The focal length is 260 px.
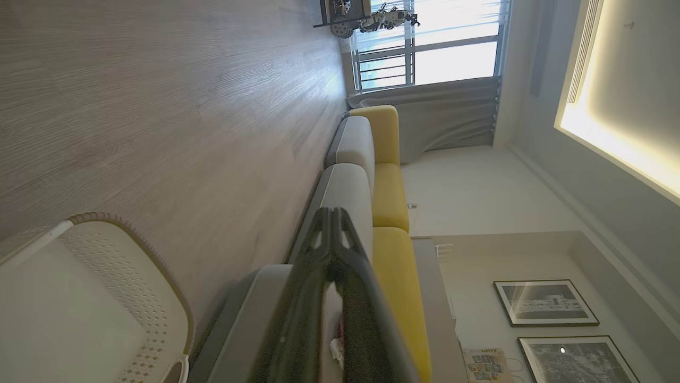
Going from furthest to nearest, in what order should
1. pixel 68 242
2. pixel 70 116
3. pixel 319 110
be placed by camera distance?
pixel 319 110, pixel 70 116, pixel 68 242

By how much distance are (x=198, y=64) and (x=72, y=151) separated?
43.2cm

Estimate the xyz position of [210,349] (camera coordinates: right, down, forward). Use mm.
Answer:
(-290, 380, 585)

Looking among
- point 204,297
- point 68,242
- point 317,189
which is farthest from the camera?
point 317,189

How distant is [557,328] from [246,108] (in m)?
2.63

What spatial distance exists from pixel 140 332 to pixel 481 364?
6.972 feet

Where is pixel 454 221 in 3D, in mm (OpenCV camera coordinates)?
(1211, 396, 2685)

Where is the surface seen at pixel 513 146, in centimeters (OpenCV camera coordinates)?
(273.4, -58.1, 398.6)

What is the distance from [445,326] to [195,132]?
1.87 meters

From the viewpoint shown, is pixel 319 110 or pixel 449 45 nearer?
pixel 319 110

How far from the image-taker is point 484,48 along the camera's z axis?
12.075 feet

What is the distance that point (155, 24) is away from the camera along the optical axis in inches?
23.16

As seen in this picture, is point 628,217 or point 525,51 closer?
point 628,217

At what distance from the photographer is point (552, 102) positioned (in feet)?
10.33

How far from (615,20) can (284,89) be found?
3301 millimetres

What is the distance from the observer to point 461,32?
3.60 metres

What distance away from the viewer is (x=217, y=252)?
754 mm

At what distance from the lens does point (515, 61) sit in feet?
11.43

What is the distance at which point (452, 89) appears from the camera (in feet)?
12.44

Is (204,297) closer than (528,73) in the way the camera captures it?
Yes

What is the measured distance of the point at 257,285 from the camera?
2.319ft

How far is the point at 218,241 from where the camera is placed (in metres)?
0.77

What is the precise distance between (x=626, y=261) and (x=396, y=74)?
3.37m
